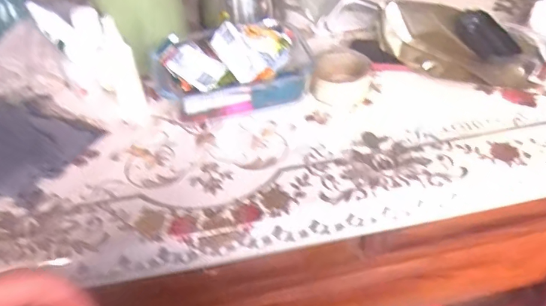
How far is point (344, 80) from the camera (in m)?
0.647
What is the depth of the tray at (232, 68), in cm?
65.5
